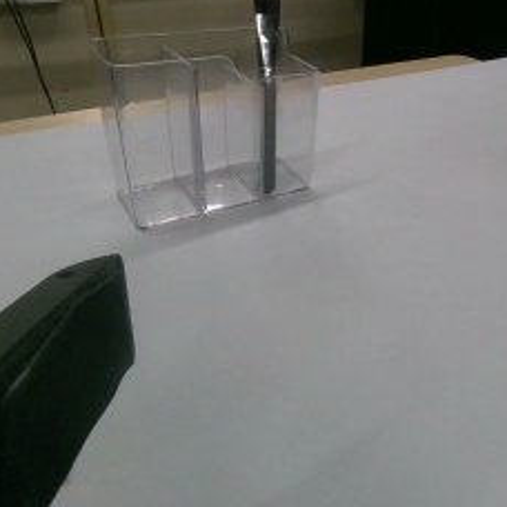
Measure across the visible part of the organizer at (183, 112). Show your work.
Physical size ≈ 11.6 cm
Opposite edges: (199, 31), (229, 207)
Size in pixels = √((229 − 199)² + (207 − 31)²) = 179 px
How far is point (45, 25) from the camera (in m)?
1.270
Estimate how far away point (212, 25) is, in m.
1.550
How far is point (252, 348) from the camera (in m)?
0.227
